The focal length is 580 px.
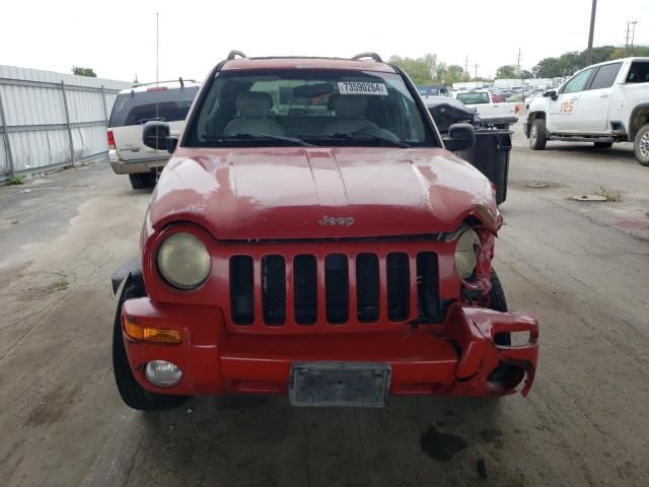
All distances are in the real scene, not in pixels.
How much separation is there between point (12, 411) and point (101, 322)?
1.24 metres

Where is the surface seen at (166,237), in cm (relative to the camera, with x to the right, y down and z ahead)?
(-64, -2, 235)

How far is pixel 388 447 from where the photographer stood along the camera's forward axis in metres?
2.74

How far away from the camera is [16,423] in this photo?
2.99 metres

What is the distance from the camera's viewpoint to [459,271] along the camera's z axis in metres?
2.53

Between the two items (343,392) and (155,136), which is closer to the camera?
(343,392)

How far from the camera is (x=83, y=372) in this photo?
353cm

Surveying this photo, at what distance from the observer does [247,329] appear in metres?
2.38

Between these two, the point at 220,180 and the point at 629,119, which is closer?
the point at 220,180

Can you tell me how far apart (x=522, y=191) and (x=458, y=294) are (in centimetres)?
775

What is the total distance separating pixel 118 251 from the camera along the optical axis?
6.34 m

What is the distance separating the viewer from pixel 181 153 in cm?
326

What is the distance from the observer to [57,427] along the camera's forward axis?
2.95 meters

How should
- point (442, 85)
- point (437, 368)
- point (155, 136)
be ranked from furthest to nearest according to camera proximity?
point (442, 85) > point (155, 136) > point (437, 368)

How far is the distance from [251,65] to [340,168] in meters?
1.52

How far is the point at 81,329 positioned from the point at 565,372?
3274 millimetres

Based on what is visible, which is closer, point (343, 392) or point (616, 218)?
point (343, 392)

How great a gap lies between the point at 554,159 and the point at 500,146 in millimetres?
7254

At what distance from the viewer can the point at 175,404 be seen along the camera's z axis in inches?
119

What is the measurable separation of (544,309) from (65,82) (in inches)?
604

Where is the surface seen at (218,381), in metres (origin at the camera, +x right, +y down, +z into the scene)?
(-0.42, 0.55, 2.29)

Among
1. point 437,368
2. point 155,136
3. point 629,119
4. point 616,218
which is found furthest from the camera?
point 629,119

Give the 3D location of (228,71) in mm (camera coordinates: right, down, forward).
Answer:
(-644, -1155, 3898)
